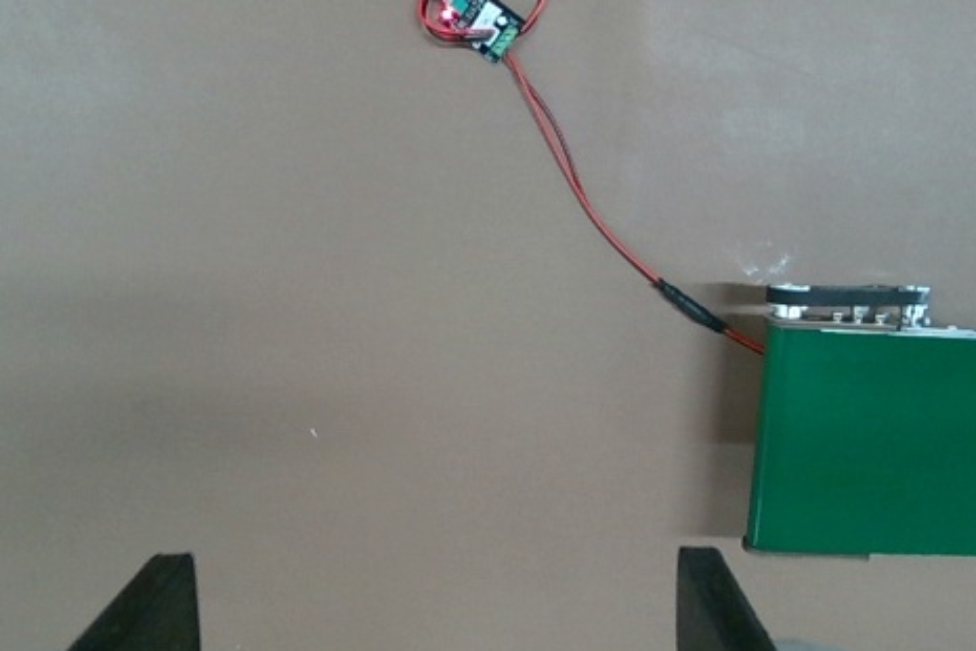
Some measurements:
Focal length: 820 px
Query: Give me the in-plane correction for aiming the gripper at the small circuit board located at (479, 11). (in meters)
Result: Approximately 0.00 m right and 0.19 m up.
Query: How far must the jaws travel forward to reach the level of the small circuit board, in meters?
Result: The small circuit board is 0.39 m ahead.
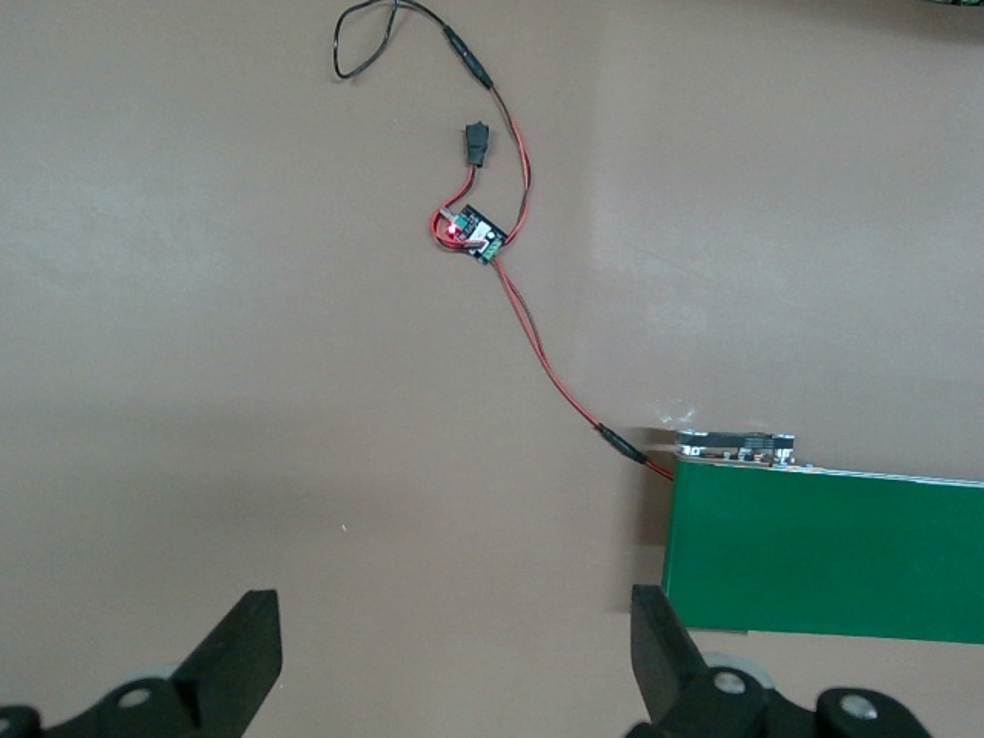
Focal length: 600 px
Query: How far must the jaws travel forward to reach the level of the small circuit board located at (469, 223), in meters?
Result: The small circuit board located at (469, 223) is 0.41 m ahead.
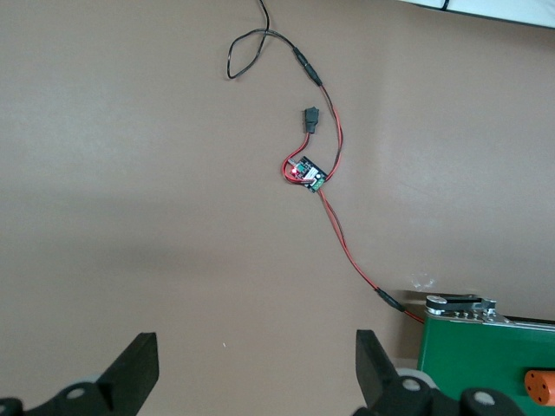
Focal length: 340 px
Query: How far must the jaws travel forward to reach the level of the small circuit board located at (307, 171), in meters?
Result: The small circuit board is 0.36 m ahead.
